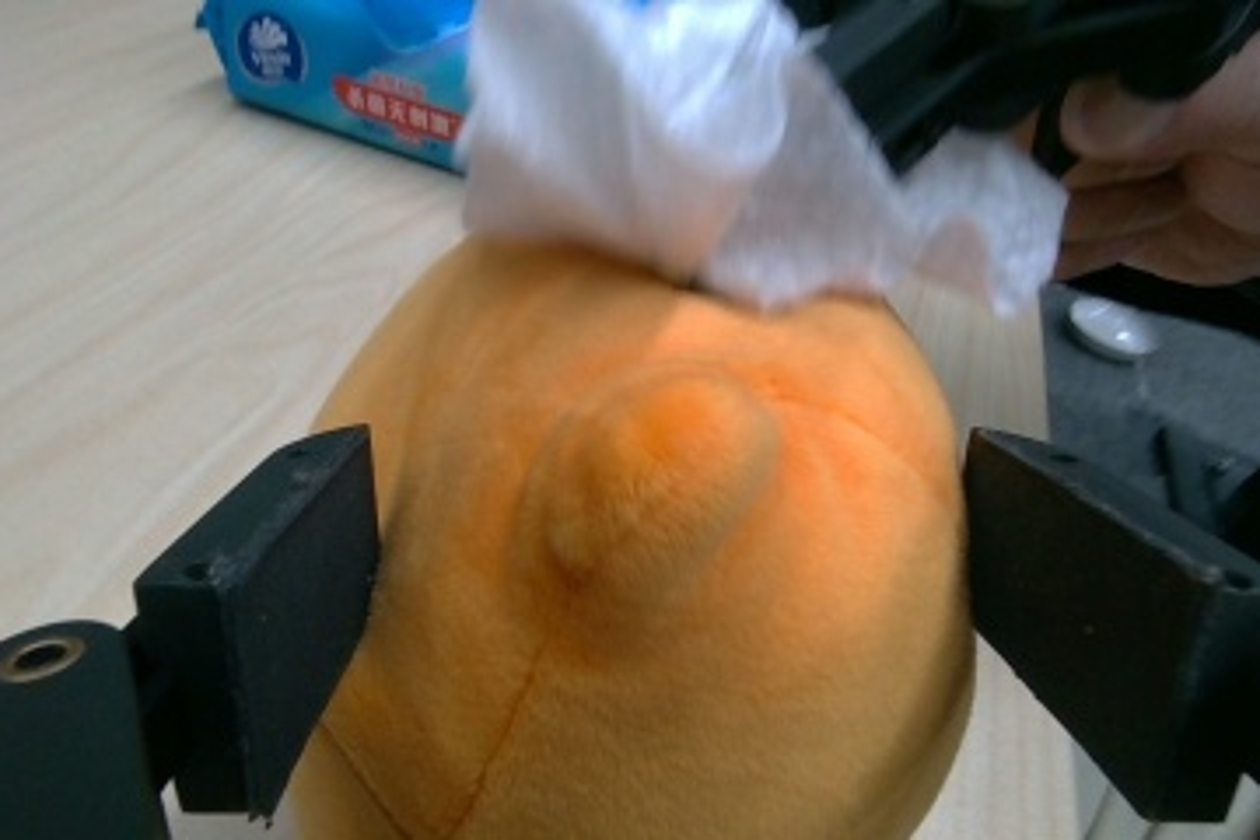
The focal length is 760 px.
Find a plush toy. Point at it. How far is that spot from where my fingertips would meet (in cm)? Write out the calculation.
Where the fingertips would meet: at (663, 470), depth ≈ 11.4 cm
Plush toy: at (663, 659), depth ≈ 7.9 cm
Ahead = object depth - fingertip depth = 7.9 - 11.4 = -3.5 cm
Right of the fingertips ≈ -0.3 cm
Down from the fingertips ≈ 1.7 cm
Straight-line distance = sqrt(ahead^2 + right^2 + down^2) = sqrt((-3.5)^2 + (-0.3)^2 + 1.7^2) = 3.9 cm
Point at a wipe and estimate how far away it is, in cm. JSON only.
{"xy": [666, 141], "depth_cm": 7.7}
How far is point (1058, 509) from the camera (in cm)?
7.7
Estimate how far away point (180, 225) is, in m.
0.28
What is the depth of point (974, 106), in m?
0.10
